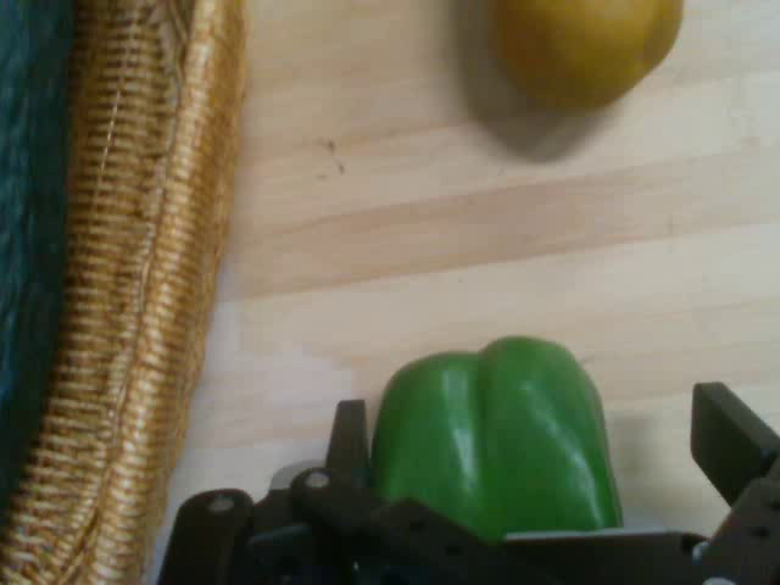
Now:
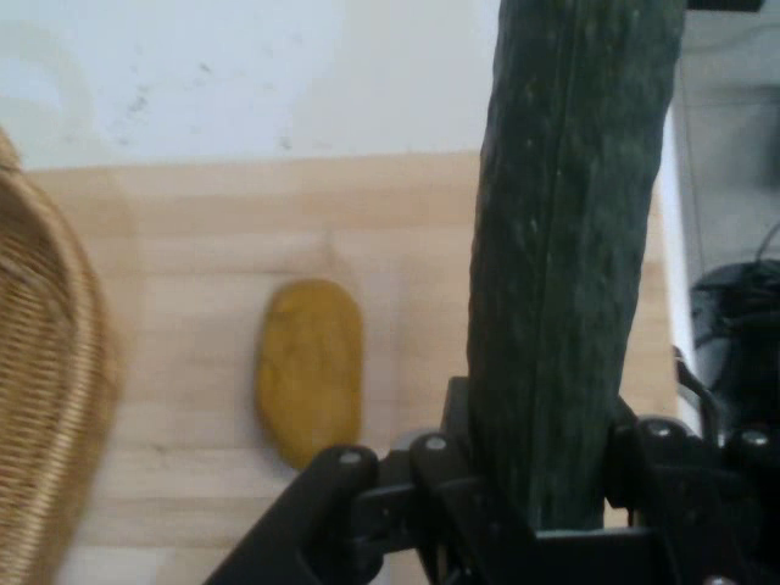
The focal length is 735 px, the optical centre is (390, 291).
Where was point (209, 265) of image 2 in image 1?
out of view
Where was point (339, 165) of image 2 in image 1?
out of view
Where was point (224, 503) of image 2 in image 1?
[441, 207]
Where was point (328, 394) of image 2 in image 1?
out of view
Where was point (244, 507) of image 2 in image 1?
[472, 207]
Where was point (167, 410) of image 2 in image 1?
[328, 89]
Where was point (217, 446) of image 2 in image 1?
[414, 129]
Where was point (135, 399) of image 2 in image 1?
[277, 81]
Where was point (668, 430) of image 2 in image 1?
out of view
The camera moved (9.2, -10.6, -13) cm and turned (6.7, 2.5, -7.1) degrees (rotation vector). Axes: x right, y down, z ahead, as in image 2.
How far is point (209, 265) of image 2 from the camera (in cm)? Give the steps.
In image 1: out of view, so can't triangulate
Depth by eye ≈ 41.5 cm
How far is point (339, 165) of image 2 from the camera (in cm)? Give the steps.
In image 1: out of view, so can't triangulate
Depth by eye ≈ 42.6 cm
